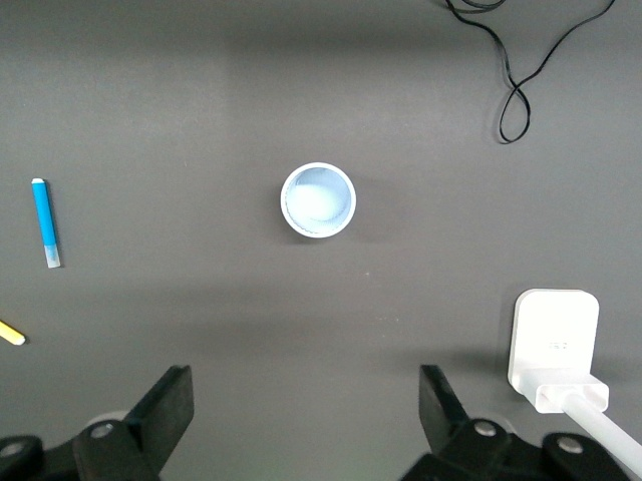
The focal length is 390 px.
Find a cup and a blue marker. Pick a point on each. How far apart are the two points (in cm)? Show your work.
Cup: pixel (317, 192), depth ≈ 55.9 cm
Blue marker: pixel (38, 185), depth ≈ 56.1 cm
Gap across the image ≈ 40.7 cm
Depth gap = 56.1 - 55.9 = 0.2 cm
Total distance = √(gap across the image² + depth gap²) = √(40.7² + 0.2²) = 40.7 cm
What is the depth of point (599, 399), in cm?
53.3
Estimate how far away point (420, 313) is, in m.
0.595
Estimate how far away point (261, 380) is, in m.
0.619
